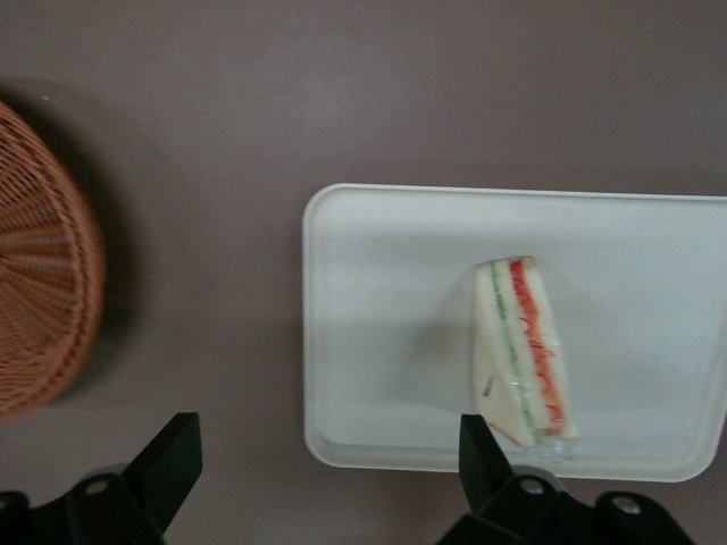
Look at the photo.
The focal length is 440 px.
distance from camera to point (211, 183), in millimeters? The depth is 365 millimeters.
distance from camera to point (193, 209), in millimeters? The depth is 371 millimeters.
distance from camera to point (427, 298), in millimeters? The depth is 383 millimeters.
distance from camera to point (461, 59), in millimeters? The depth is 333 millimeters.
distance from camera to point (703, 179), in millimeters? The depth is 348 millimeters.
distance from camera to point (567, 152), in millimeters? The depth is 347 millimeters.
